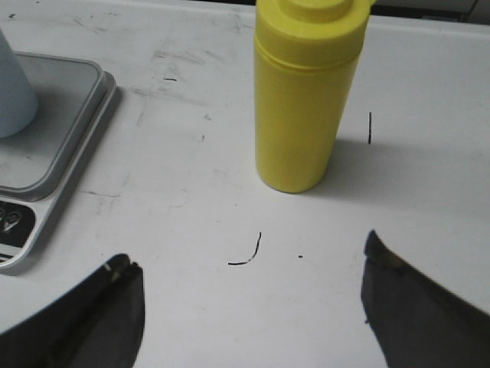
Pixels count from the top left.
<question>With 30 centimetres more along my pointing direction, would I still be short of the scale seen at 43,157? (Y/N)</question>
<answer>N</answer>
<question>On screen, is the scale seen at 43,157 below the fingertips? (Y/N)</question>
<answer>N.</answer>
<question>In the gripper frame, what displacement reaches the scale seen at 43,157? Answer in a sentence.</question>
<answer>The TCP reaches the scale seen at 43,157 after a tool-frame translation of 16.5 centimetres to the left, 2.4 centimetres down and 19.3 centimetres forward.</answer>
